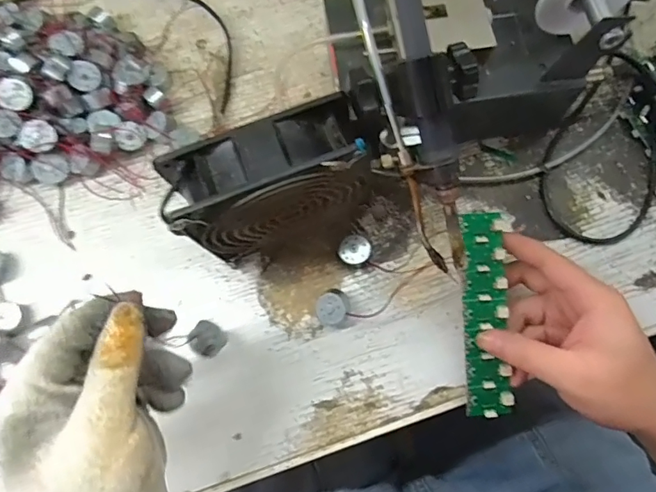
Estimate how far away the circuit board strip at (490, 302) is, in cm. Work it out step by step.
Opposite edges: (482, 211), (491, 418)
Physical size ≈ 14.0 cm
Size in pixels = √((491 − 482)² + (418 − 211)²) = 207 px
Focal length ≈ 470 px
Distance from the camera = focal length × physical size / size in pixels = 470 × 14.0 / 207 = 31.8 cm
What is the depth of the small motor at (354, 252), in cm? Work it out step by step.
Opposite edges: (337, 250), (372, 250)
Physical size ≈ 2.7 cm
Size in pixels = 372 − 337 = 35 px
Distance from the camera = focal length × physical size / size in pixels = 470 × 2.7 / 35 = 36.3 cm
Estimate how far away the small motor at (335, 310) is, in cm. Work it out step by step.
Opposite edges: (332, 288), (332, 326)
Physical size ≈ 2.8 cm
Size in pixels = 326 − 288 = 38 px
Distance from the camera = focal length × physical size / size in pixels = 470 × 2.8 / 38 = 34.6 cm
